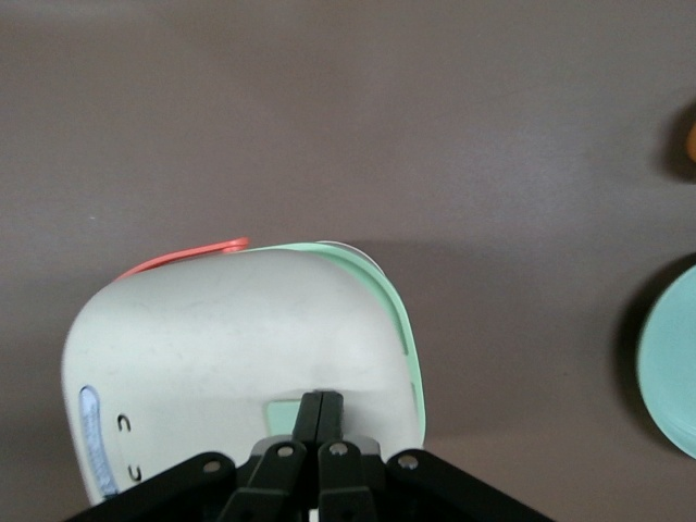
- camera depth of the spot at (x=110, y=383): 17.8 cm
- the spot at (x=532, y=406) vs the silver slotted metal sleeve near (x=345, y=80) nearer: Not visible
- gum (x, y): Not visible
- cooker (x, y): (x=218, y=349)
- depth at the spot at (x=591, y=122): 36.8 cm
